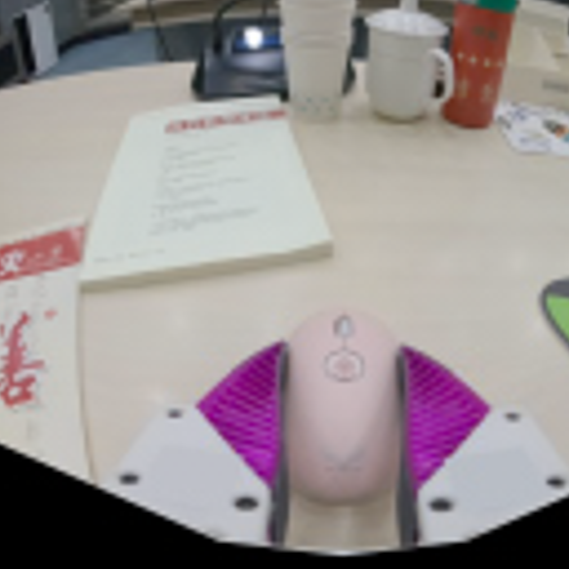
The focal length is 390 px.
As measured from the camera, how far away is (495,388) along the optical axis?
0.189 meters

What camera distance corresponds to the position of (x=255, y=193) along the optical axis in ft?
0.969

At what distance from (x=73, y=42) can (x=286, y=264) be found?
17.484ft

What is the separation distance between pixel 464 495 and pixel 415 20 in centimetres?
39.2

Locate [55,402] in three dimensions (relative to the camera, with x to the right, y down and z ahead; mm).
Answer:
(-138, 77, 192)

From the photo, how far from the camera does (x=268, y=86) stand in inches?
16.33

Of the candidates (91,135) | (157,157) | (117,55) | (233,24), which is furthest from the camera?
(117,55)

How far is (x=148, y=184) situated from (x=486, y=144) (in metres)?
0.337

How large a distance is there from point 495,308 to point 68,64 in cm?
429.0

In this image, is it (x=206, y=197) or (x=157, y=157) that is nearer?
(x=206, y=197)

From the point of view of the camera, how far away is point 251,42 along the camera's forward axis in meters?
0.460

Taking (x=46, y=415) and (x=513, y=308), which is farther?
(x=513, y=308)

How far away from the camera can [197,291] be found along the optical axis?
9.83 inches

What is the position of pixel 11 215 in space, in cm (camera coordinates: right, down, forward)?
(-27.7, -4.8, 31.0)

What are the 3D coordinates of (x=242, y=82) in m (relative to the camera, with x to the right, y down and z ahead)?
(-0.058, -0.239, 0.423)

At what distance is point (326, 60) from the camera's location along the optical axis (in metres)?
0.332

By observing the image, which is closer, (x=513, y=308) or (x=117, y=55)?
(x=513, y=308)

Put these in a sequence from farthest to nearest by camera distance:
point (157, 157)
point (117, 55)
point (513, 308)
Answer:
point (117, 55), point (157, 157), point (513, 308)

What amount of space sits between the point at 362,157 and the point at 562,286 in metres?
0.210

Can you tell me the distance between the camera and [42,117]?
0.459 m

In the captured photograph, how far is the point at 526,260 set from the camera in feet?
0.802

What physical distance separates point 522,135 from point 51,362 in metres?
0.494

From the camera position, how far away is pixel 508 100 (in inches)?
16.42
